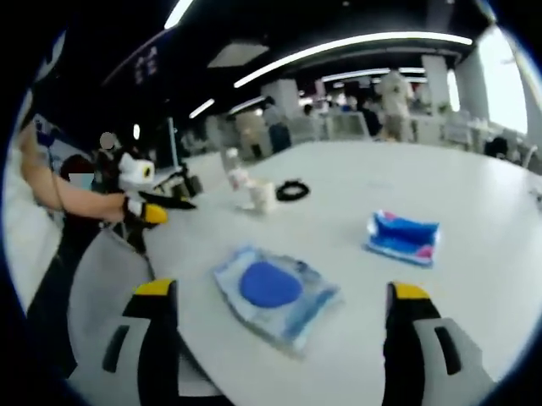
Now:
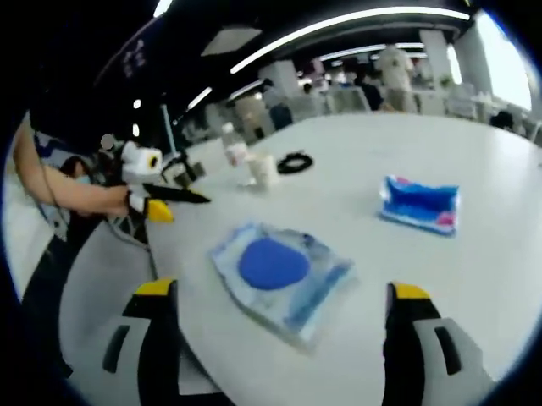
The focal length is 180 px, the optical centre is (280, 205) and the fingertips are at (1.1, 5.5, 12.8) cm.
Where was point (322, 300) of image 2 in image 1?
[312, 317]
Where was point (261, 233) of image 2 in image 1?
[259, 257]
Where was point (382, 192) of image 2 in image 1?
[369, 226]
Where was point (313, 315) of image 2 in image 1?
[305, 329]
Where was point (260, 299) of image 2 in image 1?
[259, 315]
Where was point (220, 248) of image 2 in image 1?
[222, 267]
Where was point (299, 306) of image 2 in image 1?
[293, 321]
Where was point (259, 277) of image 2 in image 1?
[258, 297]
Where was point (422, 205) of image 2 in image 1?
[405, 238]
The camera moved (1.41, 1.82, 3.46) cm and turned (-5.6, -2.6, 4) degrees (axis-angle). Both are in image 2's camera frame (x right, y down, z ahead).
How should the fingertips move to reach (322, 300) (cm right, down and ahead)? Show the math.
Same point in image 1: (312, 317)
Lens distortion: too large to triangulate
Depth ~ 14.5 cm
Right of the camera ~ 3.8 cm
Down from the camera ~ 8.7 cm
Offset = (right, down, depth) - fingertips = (3.8, 8.7, 14.5) - (1.1, 5.5, 12.8) = (2.7, 3.2, 1.7) cm
Between the fingers? no
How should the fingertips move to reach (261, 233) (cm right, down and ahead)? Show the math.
Same point in image 1: (259, 257)
Lens distortion: small
Corrected for the turn = (259, 257) rotated by (5.6, 2.6, -4) degrees = (271, 239)
Parallax in x = 271 - 261 = 10 px
Pixels from centre = 271 - 280 = -9 px
Depth = (focal length * move right - pixels from centre * move ahead) / parallax = (180 * 1.41 - (-9) * 3.46) / 10 = (253.8 - (-31.14)) / 10 = 284.94 / 10 = 28.5 cm
Right of the camera ~ -3.0 cm
Down from the camera ~ 4.6 cm
Offset = (right, down, depth) - fingertips = (-3.0, 4.6, 28.5) - (1.1, 5.5, 12.8) = (-4.1, -0.9, 15.7) cm
Between the fingers? no
